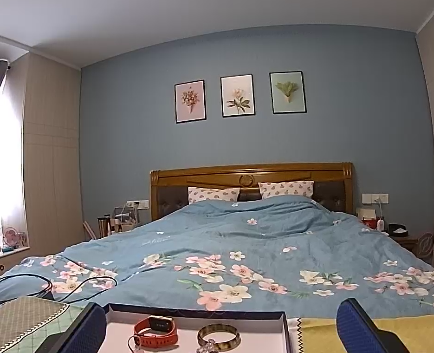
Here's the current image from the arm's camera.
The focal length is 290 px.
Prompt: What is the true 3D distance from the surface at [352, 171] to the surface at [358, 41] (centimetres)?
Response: 130.2 cm

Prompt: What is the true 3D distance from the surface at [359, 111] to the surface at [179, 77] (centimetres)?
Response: 172.3 cm

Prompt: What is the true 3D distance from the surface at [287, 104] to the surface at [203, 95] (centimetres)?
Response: 78.3 cm

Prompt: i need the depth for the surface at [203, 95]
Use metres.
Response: 2.652 m

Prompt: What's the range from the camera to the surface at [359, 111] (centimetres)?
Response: 229.4 cm

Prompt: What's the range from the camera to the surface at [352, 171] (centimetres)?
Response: 225.8 cm

